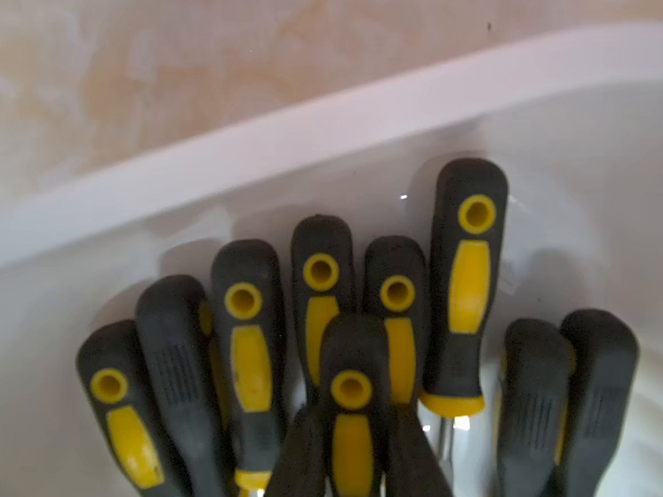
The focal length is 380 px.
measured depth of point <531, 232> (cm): 10.2
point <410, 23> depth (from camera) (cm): 9.6
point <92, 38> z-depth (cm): 9.9
